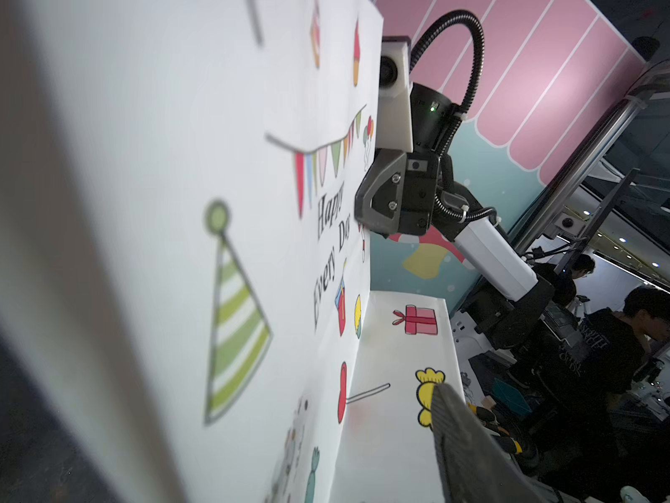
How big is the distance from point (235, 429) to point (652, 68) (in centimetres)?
93.6

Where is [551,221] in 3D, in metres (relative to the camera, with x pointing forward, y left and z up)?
(0.670, -0.539, 0.070)

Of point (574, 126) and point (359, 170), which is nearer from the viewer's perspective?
point (359, 170)

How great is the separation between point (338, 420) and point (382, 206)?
14.4cm

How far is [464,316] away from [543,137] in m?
0.46

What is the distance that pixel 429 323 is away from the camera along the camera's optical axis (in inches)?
9.20

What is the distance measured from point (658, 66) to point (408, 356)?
0.82m

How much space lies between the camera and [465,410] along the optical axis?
7.8 centimetres

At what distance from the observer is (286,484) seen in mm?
98

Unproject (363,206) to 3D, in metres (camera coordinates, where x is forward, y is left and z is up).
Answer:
(0.182, -0.019, 0.028)

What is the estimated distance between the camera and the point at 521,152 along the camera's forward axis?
63.8cm

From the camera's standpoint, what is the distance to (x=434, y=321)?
236mm

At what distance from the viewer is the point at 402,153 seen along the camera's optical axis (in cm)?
21.8

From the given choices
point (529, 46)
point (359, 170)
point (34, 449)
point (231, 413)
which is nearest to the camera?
point (231, 413)

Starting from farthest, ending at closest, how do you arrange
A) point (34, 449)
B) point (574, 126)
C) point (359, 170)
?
point (574, 126)
point (34, 449)
point (359, 170)

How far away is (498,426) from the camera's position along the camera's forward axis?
82.2 cm

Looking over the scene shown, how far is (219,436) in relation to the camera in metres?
0.06

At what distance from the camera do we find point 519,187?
26.29 inches

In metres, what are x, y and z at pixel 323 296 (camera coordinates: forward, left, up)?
(0.124, 0.005, -0.018)

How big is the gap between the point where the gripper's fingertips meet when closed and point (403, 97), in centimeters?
20.6

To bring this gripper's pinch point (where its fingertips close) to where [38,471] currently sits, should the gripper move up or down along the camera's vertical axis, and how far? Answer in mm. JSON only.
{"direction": "down", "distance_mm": 183}

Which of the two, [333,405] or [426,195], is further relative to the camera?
[426,195]

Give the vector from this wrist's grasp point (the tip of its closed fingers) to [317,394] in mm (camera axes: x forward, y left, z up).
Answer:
(31, 12, -11)

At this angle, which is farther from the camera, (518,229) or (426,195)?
(518,229)

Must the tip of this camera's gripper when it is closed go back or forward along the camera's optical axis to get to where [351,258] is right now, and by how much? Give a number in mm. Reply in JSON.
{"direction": "forward", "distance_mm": 87}

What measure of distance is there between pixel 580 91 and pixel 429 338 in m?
0.72

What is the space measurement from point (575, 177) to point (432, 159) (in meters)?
0.63
